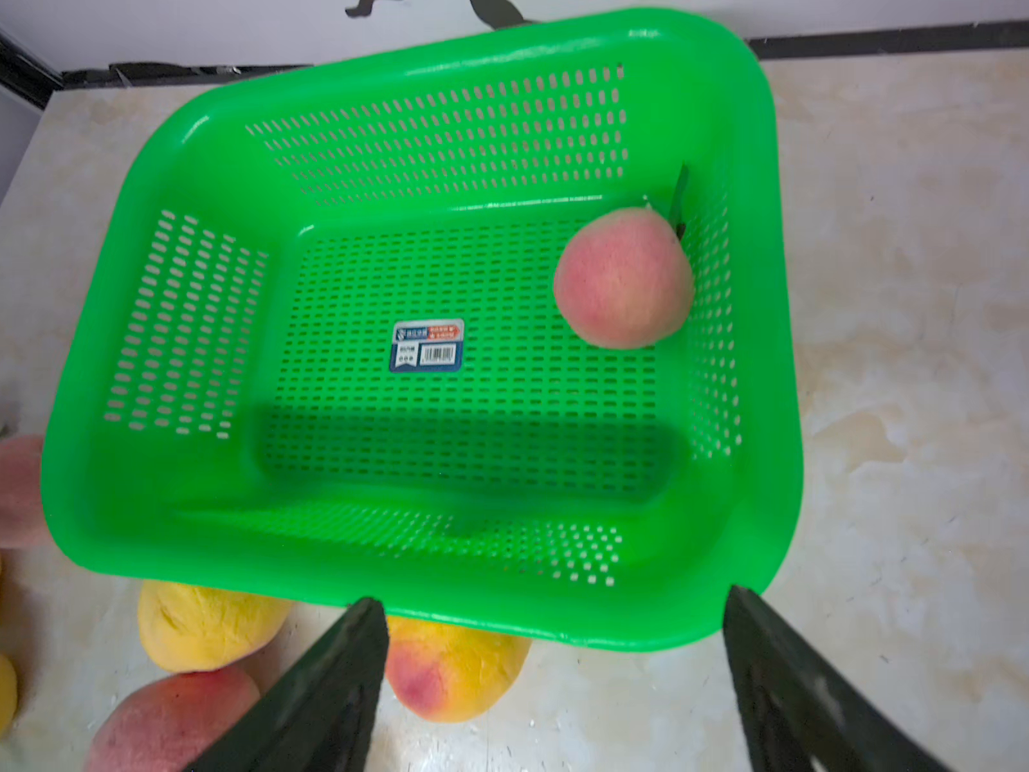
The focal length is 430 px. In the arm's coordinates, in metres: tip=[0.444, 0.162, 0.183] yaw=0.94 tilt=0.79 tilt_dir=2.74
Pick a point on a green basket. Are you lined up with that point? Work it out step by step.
Green basket: at (116, 280)
Spot straight below the gripper: (602, 576)
Error right in the picture ≈ -0.290 m
Error up in the picture ≈ 0.144 m
Picture right, in the arm's axes = (cos(yaw), sin(yaw)) = (cos(0.94), sin(0.94)) = (0.590, 0.808)
Picture up, in the arm's axes = (-sin(yaw), cos(yaw)) = (-0.808, 0.590)
Move = error right × picture right + error up × picture up = -0.290 × (0.590, 0.808) + 0.144 × (-0.808, 0.590) = (-0.287, -0.149) m
Goal = tip + move = (0.444, 0.162) + (-0.287, -0.149) = (0.157, 0.013) m
Distance to move = √((-0.287)² + (-0.149)²) = 0.323 m
Lined up (within 0.02 m)? 0.323 ≥ 0.02, so no
